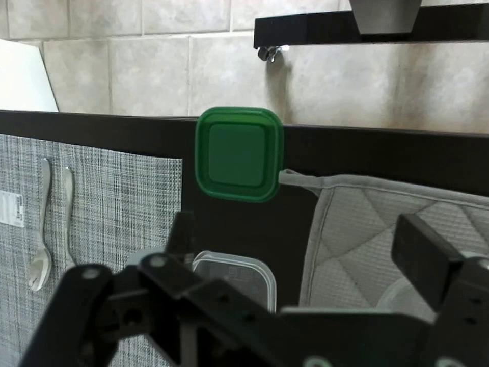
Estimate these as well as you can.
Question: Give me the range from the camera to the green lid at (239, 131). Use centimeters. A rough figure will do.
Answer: 35

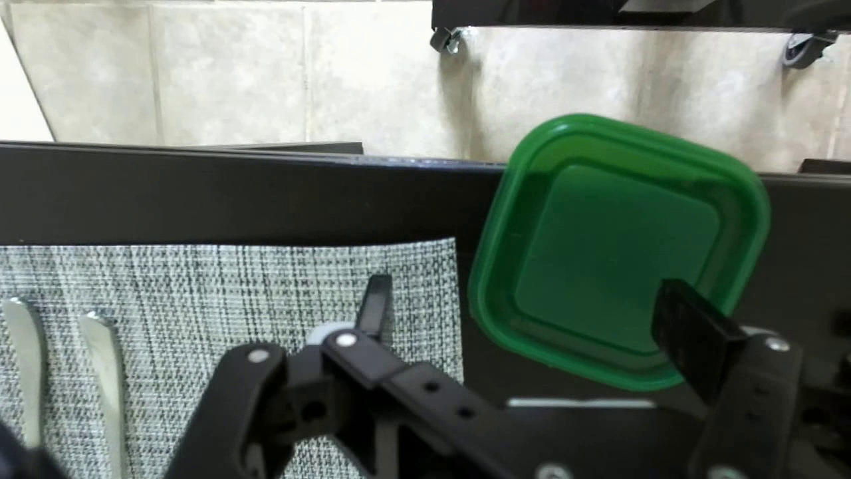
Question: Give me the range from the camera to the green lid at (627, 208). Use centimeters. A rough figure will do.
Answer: 17

